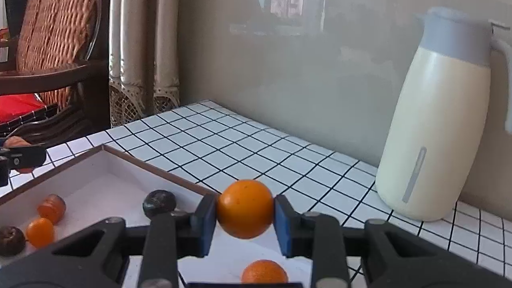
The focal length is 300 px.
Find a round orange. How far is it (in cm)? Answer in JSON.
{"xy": [247, 204], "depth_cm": 13.2}
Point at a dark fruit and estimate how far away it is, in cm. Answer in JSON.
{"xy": [9, 244], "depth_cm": 21.9}
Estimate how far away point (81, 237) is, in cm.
7.4
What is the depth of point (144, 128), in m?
0.55
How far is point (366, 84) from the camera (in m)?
0.47
